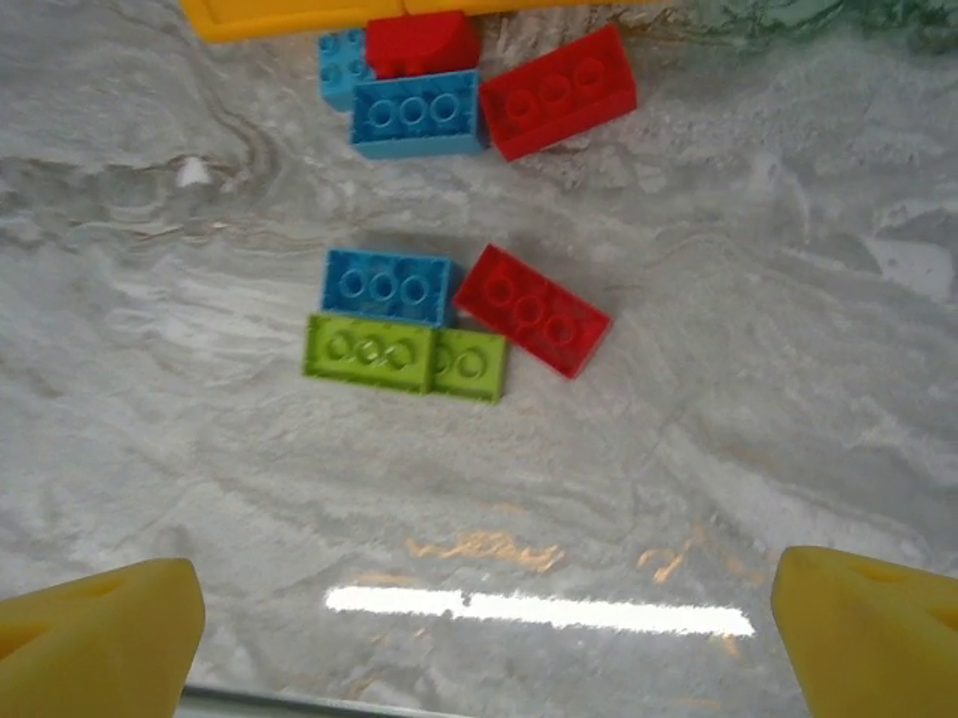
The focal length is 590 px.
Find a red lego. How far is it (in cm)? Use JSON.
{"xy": [503, 292], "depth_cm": 25.8}
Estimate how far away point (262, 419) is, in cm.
31.8
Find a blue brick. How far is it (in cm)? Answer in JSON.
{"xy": [424, 115], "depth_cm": 27.2}
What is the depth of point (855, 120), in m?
0.239
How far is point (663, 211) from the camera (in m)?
0.260
